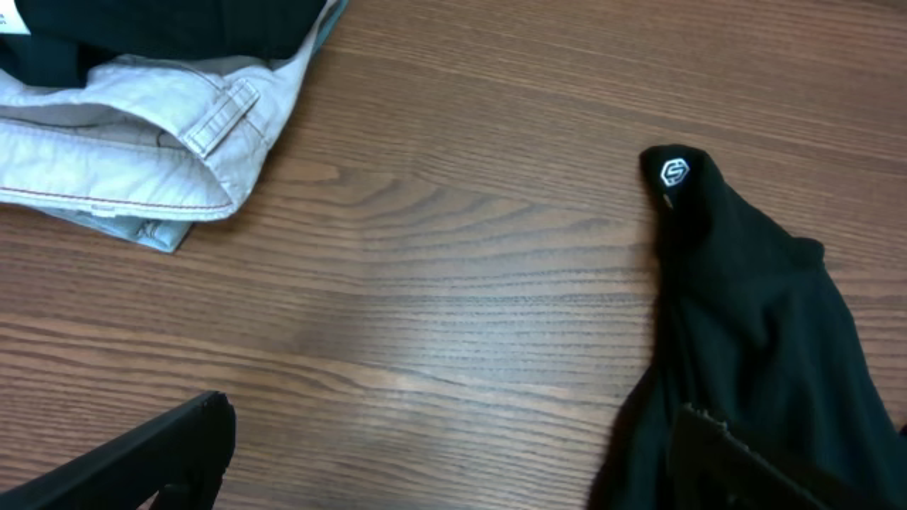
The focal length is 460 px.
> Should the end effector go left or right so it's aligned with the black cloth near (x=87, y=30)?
left
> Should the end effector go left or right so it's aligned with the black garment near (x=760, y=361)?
right
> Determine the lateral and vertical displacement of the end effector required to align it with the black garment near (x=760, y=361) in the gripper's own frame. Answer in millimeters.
174 mm right, 96 mm down
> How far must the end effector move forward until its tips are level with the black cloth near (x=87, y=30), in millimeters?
approximately 144 mm
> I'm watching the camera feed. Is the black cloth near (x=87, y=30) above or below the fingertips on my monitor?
above
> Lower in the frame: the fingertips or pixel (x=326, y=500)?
pixel (x=326, y=500)
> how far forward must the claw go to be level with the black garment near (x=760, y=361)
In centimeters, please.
approximately 13.6 cm
